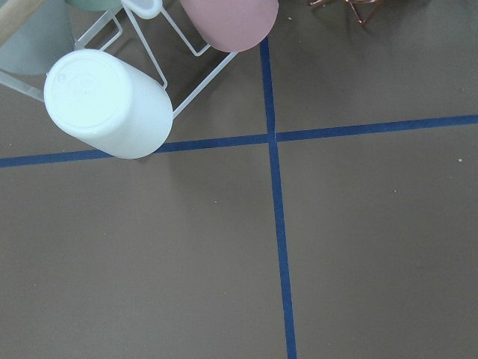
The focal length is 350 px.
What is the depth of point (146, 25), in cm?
37.8
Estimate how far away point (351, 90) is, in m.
0.371
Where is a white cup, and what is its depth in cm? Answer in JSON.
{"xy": [107, 104], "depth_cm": 22.2}
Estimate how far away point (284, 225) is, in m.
0.373
